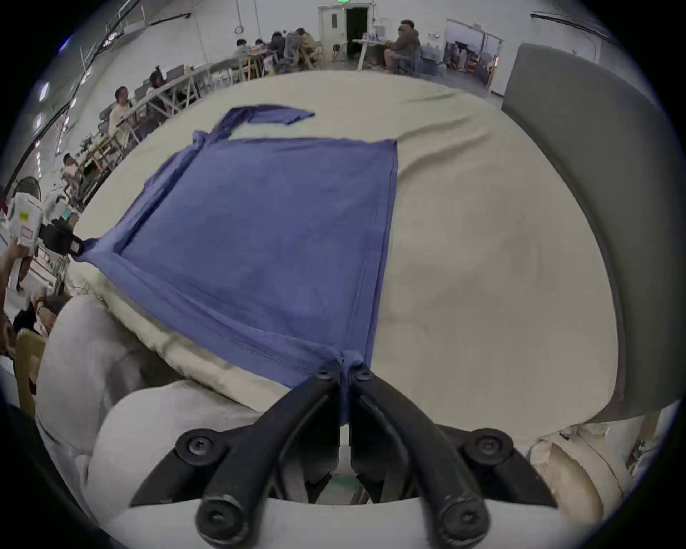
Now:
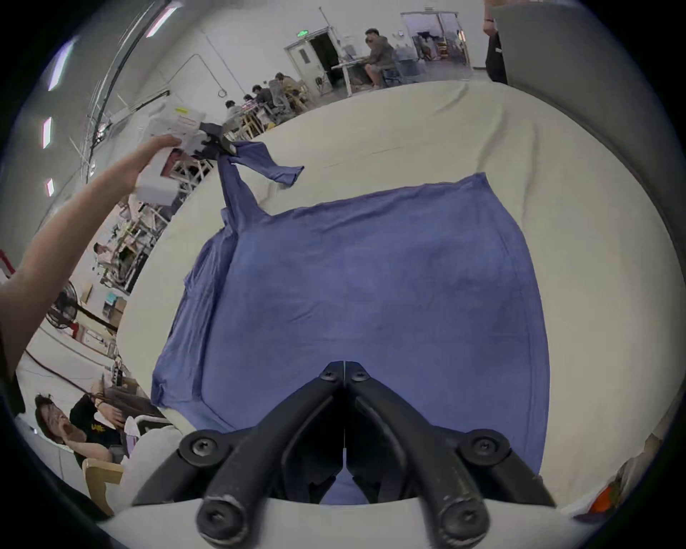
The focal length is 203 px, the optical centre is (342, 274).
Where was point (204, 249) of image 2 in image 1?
[169, 159]
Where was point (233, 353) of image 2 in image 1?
[164, 225]
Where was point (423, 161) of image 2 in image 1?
[357, 126]
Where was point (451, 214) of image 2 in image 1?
[350, 159]
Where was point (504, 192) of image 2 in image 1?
[406, 157]
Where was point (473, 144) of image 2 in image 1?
[409, 126]
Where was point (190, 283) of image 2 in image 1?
[149, 184]
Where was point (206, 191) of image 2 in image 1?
[186, 116]
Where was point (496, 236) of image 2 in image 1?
[376, 178]
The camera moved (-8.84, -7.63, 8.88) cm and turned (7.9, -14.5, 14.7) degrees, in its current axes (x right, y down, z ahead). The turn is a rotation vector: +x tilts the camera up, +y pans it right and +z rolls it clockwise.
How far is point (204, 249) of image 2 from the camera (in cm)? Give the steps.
In image 1: (169, 159)
Lens distortion: too large to triangulate
Depth ≈ 40.4 cm
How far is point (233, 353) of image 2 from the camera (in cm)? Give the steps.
In image 1: (164, 225)
Lens distortion: too large to triangulate
Depth ≈ 23.0 cm
